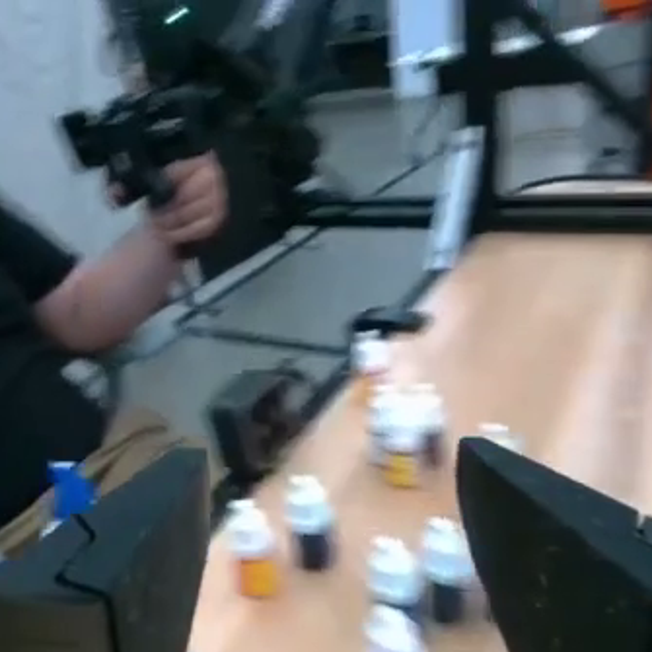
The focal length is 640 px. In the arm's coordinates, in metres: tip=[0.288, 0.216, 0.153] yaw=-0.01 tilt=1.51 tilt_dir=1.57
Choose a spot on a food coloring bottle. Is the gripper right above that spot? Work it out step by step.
Food coloring bottle: at (308, 512)
Spot straight below the gripper: below the image
Offset right in the image ~ -0.018 m
Offset up in the image ~ 0.139 m
Image right, in the arm's axes = (cos(yaw), sin(yaw)) = (cos(-0.01), sin(-0.01)) = (1.000, -0.010)
Image up, in the arm's axes = (-sin(yaw), cos(yaw)) = (0.010, 1.000)
Move = offset right * image right + offset up * image up = -0.018 * (1.000, -0.010) + 0.139 * (0.010, 1.000) = (-0.017, 0.139) m
Target = tip + move = (0.288, 0.216) + (-0.017, 0.139) = (0.271, 0.355) m
Distance to move = sqrt((-0.017)**2 + 0.139**2) = 0.140 m
Lined up (within 0.02 m)? 0.140 >= 0.02, so no
